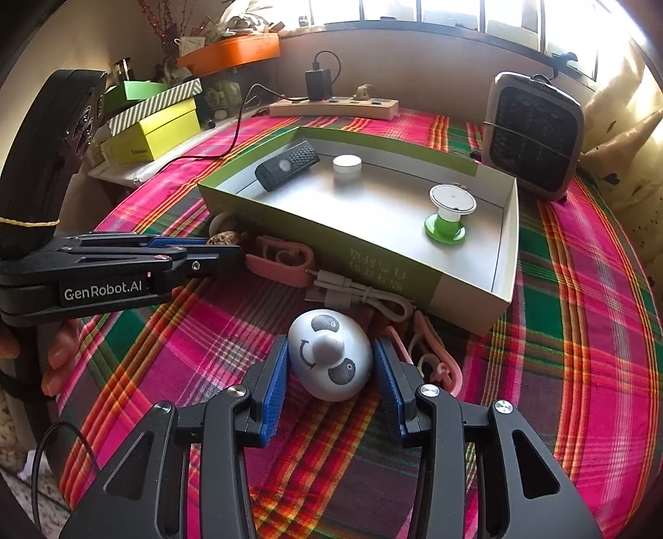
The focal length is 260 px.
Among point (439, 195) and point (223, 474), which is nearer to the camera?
point (223, 474)

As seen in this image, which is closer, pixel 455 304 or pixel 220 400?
pixel 220 400

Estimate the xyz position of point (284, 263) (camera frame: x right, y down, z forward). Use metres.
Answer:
(-0.027, -0.009, 0.156)

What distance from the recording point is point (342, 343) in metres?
0.103

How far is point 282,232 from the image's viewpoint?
16.0cm

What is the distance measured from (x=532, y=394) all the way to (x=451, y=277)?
0.086 m

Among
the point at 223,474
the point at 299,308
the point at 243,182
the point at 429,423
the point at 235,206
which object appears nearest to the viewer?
the point at 223,474

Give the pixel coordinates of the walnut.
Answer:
(224, 239)

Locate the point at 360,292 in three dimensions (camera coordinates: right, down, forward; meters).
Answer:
(0.017, 0.008, 0.140)

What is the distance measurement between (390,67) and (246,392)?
64.1cm

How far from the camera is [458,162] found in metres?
0.192

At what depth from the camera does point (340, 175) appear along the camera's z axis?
22.1 centimetres

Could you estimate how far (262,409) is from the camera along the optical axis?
0.071 meters

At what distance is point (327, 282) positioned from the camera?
0.142 m

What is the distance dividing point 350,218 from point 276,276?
78 millimetres

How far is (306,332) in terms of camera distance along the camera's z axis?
111 mm

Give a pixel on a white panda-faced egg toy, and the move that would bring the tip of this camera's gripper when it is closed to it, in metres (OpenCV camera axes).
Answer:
(330, 353), offset (-0.001, -0.006, -0.028)

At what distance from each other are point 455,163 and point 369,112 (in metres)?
0.260

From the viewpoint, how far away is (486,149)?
0.720 ft
